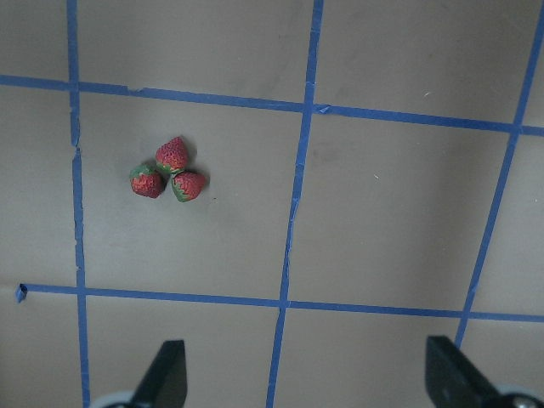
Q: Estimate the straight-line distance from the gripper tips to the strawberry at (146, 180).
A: 30.1 centimetres.
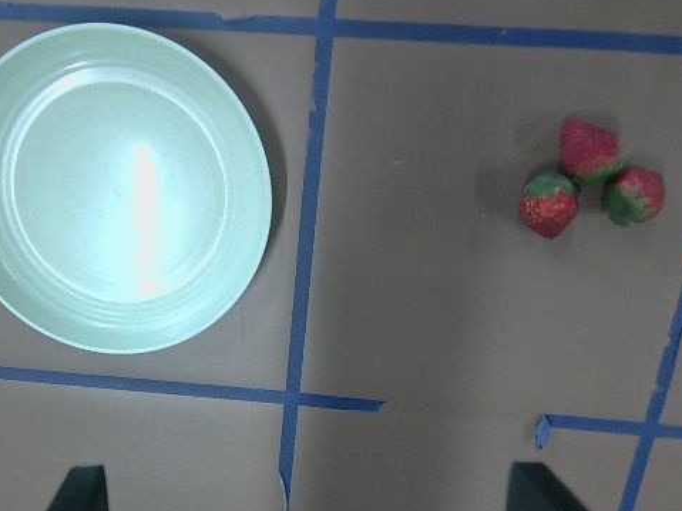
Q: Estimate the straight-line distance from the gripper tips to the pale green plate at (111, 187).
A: 30.4 centimetres.
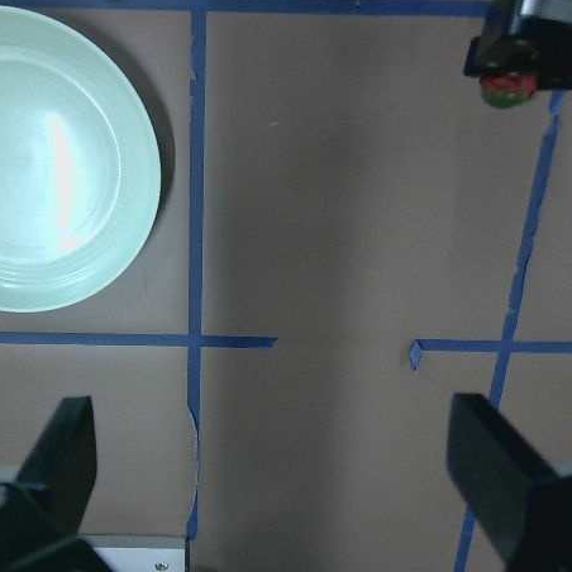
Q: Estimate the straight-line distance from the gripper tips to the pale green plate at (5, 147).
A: 31.1 centimetres.
